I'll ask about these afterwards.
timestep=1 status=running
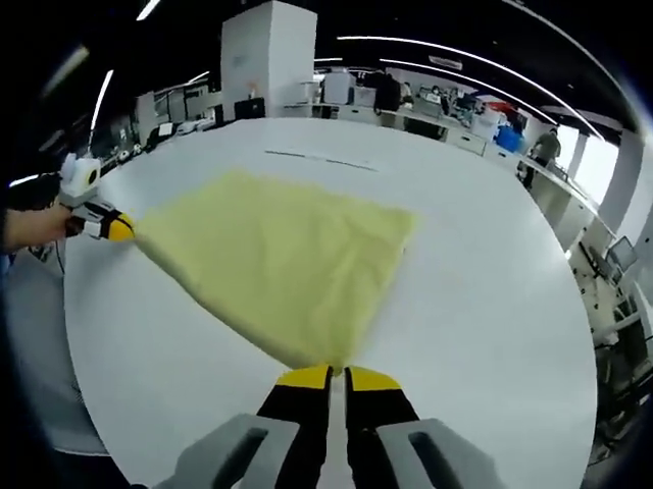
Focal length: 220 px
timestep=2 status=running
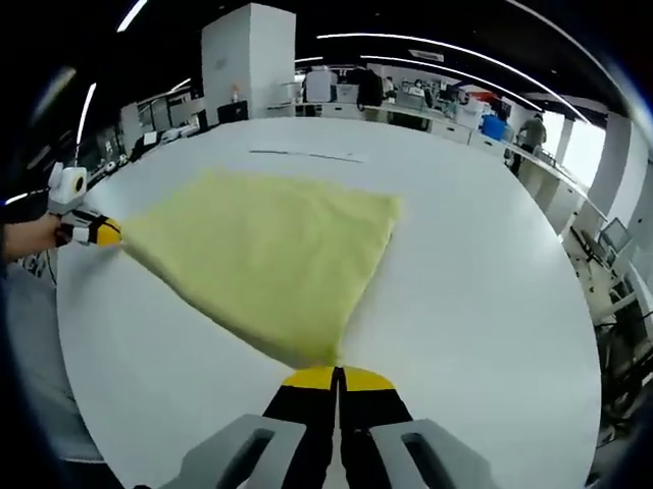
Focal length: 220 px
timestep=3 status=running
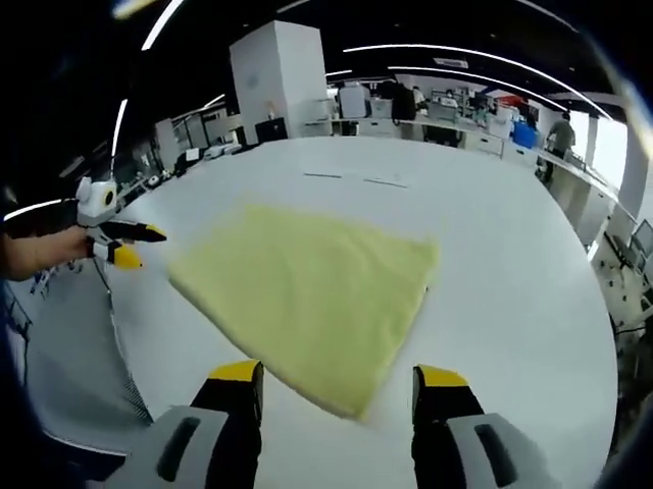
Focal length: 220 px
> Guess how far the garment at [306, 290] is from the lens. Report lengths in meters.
0.242
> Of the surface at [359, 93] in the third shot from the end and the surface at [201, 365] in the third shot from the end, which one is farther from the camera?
surface at [359, 93] in the third shot from the end
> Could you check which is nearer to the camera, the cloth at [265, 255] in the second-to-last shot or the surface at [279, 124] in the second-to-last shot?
cloth at [265, 255] in the second-to-last shot
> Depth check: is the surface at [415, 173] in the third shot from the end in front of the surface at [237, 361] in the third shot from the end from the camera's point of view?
no
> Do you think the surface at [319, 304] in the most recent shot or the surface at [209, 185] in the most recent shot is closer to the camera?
surface at [319, 304] in the most recent shot
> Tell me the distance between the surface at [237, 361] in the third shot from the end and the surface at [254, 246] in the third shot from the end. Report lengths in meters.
0.123
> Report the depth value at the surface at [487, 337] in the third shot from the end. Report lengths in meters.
0.151
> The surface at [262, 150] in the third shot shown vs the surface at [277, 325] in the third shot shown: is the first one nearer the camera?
no
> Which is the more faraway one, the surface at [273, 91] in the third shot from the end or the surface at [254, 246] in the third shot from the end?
surface at [273, 91] in the third shot from the end
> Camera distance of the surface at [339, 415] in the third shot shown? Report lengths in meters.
0.140
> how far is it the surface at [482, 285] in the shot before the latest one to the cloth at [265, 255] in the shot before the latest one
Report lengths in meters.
0.213
